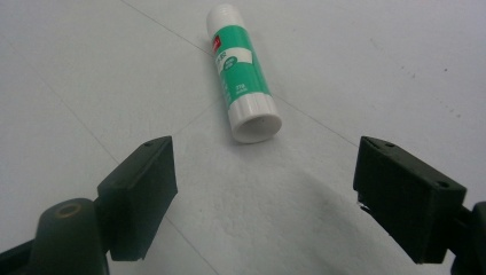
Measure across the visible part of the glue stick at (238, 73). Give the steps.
Real span ≈ 2.4 cm
Endpoints: (219, 78), (261, 68)
Span in pixels = √((261 − 219)² + (78 − 68)²) = 43 px
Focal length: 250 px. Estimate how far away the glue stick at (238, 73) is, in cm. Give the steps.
Distance from the camera = focal length × real span / span in pixels = 250 × 2.4 / 43 = 14.0 cm
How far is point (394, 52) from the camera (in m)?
0.172
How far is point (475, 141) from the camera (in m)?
0.135
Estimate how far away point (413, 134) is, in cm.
13.9
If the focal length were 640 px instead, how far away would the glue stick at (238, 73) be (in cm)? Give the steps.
Distance from the camera = focal length × real span / span in pixels = 640 × 2.4 / 43 = 35.7 cm
